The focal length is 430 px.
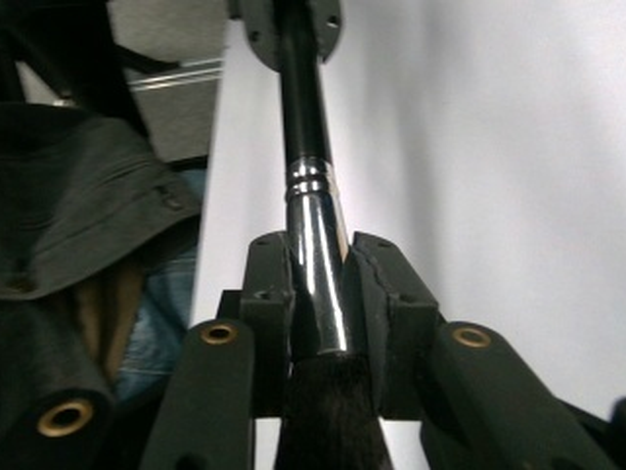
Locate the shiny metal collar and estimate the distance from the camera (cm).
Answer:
(317, 284), 9.1 cm

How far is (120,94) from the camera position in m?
0.405

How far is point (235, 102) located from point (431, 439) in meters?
0.216

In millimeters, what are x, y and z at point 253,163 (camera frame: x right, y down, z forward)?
(-32, -38, 226)

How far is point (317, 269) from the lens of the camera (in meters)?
0.093

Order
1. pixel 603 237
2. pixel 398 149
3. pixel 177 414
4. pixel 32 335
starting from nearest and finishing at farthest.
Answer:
pixel 177 414 < pixel 603 237 < pixel 398 149 < pixel 32 335

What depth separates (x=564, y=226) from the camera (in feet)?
0.607

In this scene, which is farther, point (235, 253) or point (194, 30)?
point (194, 30)

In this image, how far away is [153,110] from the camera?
1069 millimetres

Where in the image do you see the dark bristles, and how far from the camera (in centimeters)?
(323, 412), 7.6 centimeters

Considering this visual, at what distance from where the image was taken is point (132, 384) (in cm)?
27.4

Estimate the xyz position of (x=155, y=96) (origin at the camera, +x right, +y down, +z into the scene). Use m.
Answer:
(-0.415, -0.364, 1.088)

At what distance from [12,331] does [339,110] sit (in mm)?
235

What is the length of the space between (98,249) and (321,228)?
0.733ft

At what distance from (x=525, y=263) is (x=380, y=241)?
0.364 ft

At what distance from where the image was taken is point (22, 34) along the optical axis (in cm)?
31.9

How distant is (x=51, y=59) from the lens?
1.127 feet

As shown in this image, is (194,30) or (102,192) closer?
(102,192)

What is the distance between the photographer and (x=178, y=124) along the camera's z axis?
3.394ft
